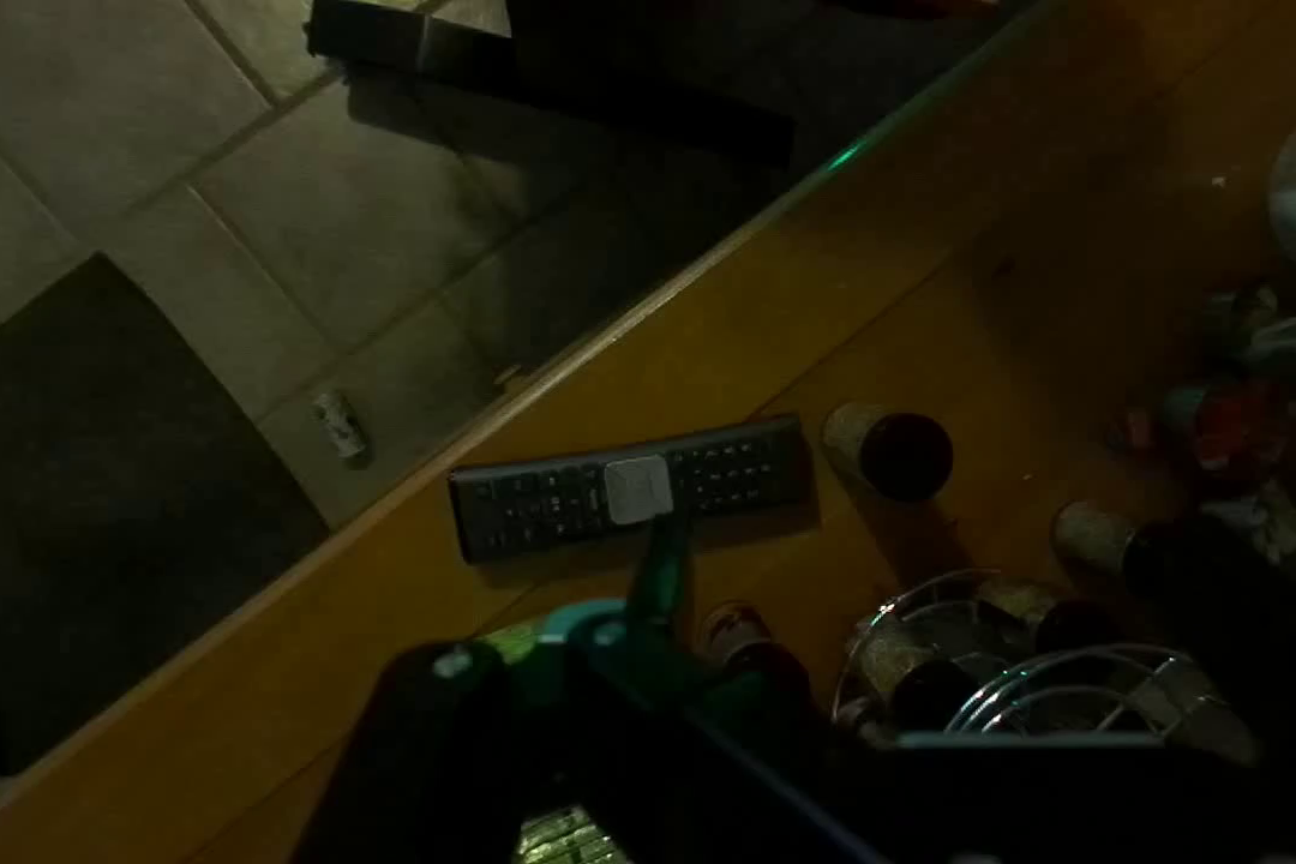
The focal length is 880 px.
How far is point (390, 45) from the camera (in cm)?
113.0
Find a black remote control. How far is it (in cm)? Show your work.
Location: (528, 505)
Endpoints: (455, 518), (809, 459)
Apparent span = sqrt((809 - 455)^2 + (518 - 459)^2) = 359 px
True span ≈ 19.2 cm
Distance = focal length * true span / apparent span = 880 * 19.2 / 359 = 47.1 cm
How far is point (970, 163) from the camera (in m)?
0.514
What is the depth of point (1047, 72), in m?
0.515
